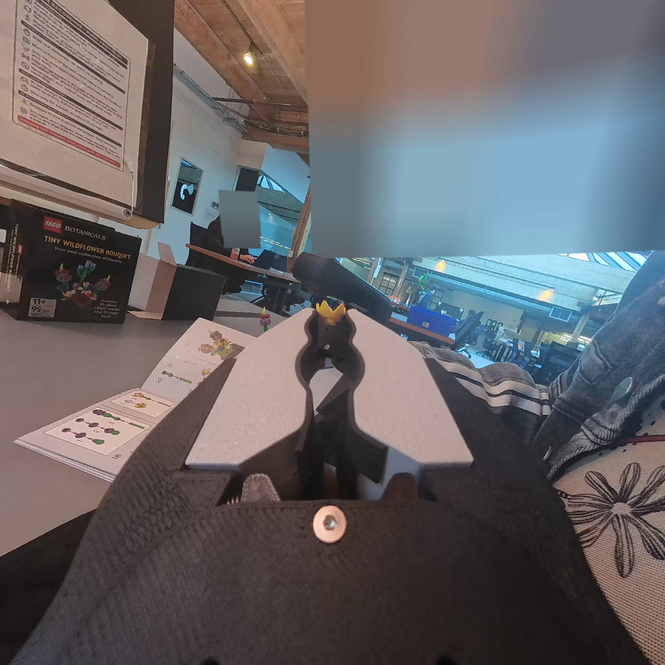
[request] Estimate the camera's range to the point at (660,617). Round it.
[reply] 0.12 m
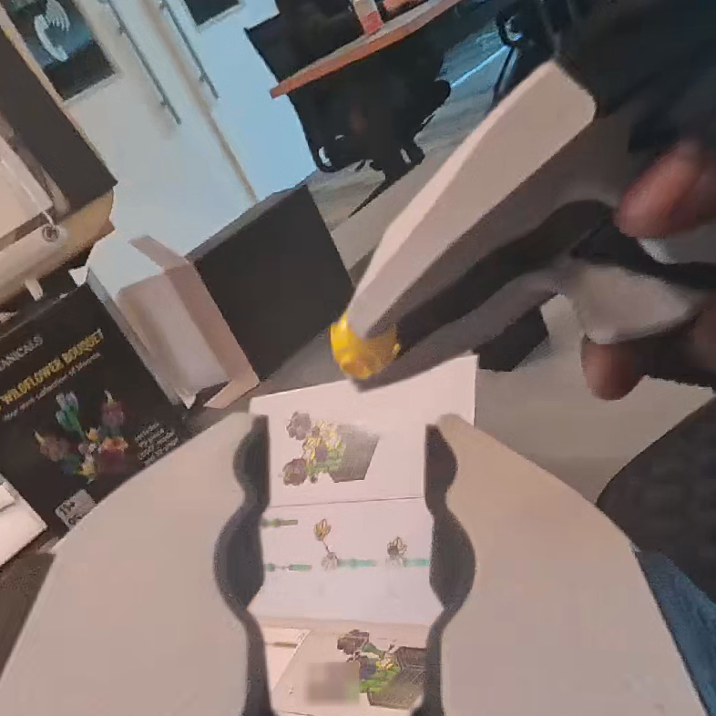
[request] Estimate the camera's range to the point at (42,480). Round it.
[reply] 0.45 m
